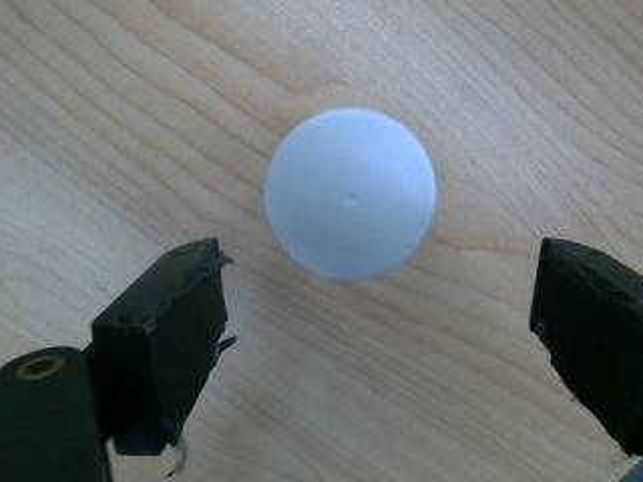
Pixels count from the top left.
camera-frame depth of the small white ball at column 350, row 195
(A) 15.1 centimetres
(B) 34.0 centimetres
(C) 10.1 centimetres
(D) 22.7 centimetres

C

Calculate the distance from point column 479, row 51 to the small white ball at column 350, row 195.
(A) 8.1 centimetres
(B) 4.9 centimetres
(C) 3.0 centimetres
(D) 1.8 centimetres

A

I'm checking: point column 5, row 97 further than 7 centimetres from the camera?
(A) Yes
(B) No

A

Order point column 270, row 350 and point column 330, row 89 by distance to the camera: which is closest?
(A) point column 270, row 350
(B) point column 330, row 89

B

